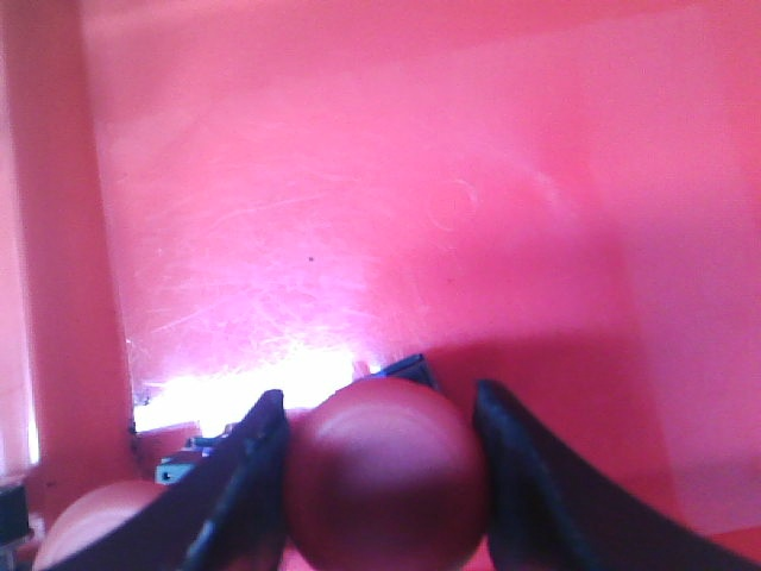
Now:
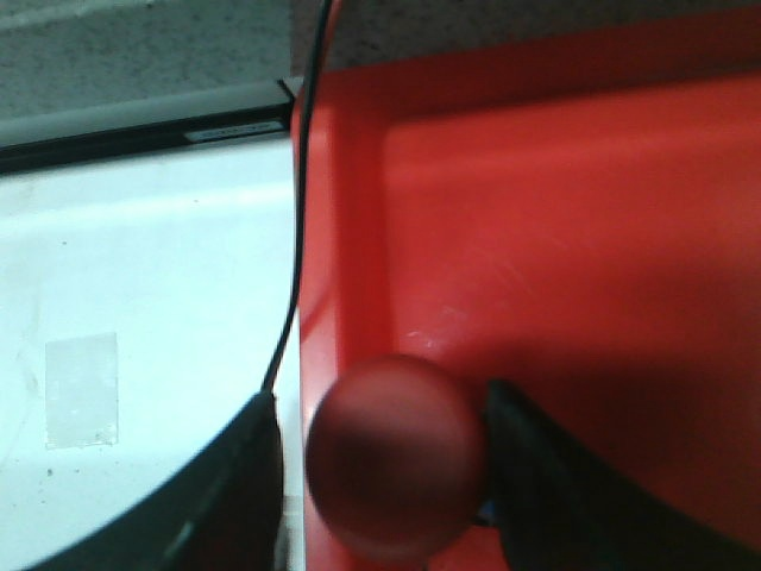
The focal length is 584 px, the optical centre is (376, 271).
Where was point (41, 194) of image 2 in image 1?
out of view
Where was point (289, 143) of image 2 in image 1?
out of view
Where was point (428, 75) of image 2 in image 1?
out of view
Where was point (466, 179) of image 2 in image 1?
[166, 26]
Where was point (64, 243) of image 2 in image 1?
out of view
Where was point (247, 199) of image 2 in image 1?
out of view
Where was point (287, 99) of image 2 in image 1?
out of view
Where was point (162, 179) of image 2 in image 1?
out of view
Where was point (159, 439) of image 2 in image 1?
out of view
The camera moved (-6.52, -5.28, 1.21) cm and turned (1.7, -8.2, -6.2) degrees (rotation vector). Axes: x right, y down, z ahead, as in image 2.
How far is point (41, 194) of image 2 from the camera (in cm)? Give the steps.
In image 1: out of view, so can't triangulate
Depth by eye ≈ 24.2 cm
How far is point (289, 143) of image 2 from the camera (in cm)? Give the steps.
In image 1: out of view, so can't triangulate
Depth by eye ≈ 22.4 cm
